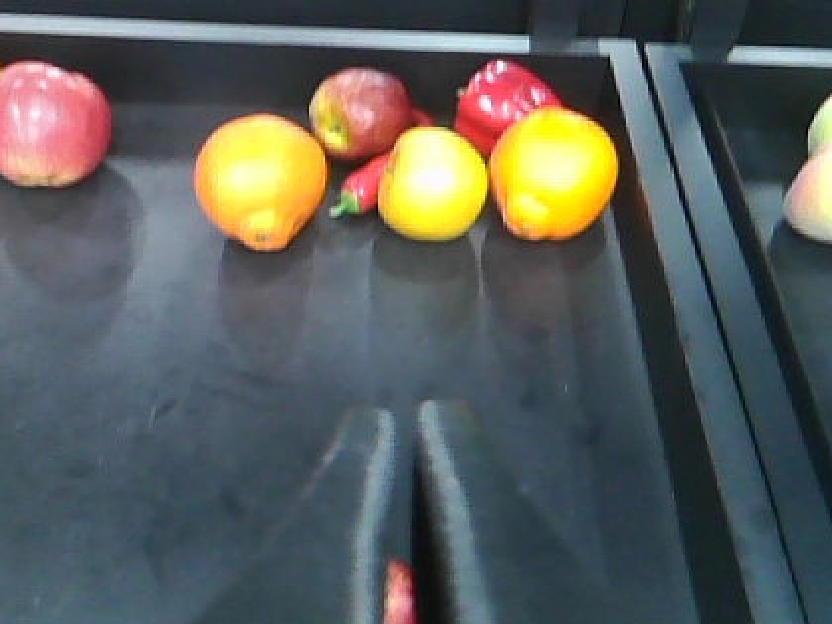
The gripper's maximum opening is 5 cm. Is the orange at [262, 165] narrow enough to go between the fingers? nope
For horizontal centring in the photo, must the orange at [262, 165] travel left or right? right
